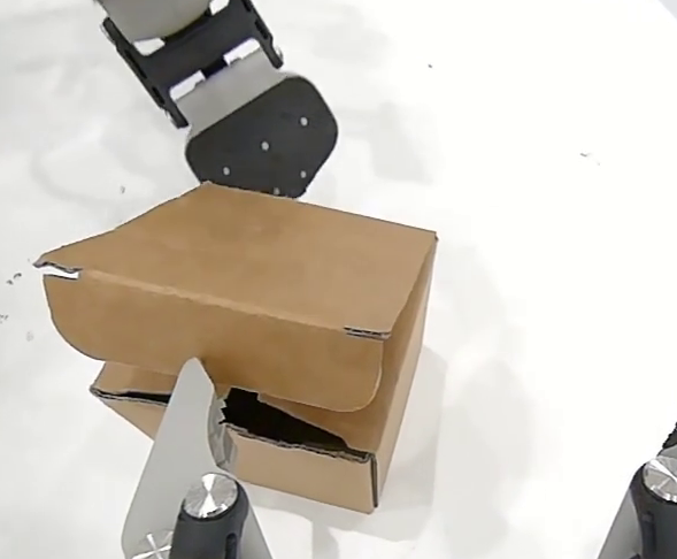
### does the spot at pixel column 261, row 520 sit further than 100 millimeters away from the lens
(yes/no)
Yes.

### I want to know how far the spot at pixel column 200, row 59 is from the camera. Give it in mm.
225

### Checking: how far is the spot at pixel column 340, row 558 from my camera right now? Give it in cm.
20.7

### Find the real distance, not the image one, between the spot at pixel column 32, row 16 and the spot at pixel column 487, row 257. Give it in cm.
32.6

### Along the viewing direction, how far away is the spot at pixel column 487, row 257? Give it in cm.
27.6

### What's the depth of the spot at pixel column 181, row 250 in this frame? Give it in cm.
14.9

